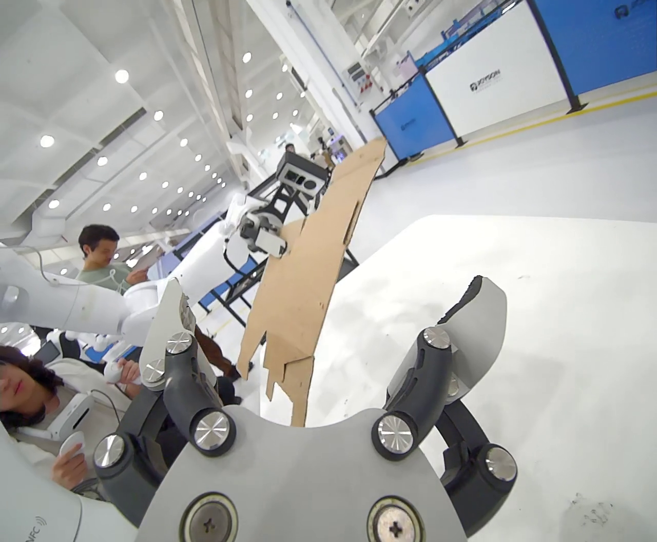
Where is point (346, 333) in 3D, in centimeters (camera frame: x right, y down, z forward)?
(6.0, 14.1, 48.9)

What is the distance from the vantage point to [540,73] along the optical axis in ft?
6.706

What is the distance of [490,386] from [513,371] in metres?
0.028

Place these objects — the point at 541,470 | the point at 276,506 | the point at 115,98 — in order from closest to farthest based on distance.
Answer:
the point at 276,506
the point at 541,470
the point at 115,98

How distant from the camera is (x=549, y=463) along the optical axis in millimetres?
170

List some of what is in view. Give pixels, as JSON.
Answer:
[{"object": "carton", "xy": [307, 257]}]

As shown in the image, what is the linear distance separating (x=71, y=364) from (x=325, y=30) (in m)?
4.138

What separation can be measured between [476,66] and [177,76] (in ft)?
13.610

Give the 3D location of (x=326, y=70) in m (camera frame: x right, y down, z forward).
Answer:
(0.155, -2.534, 3.127)

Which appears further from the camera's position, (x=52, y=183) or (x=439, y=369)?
(x=52, y=183)

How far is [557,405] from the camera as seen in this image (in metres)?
0.196

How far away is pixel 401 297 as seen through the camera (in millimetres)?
465

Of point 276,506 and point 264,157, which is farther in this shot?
point 264,157

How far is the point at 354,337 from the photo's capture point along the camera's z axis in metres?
0.461

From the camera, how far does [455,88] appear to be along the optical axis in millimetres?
2744

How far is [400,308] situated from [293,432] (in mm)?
416

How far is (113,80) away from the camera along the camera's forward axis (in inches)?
119.11

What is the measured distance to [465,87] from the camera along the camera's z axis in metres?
2.649
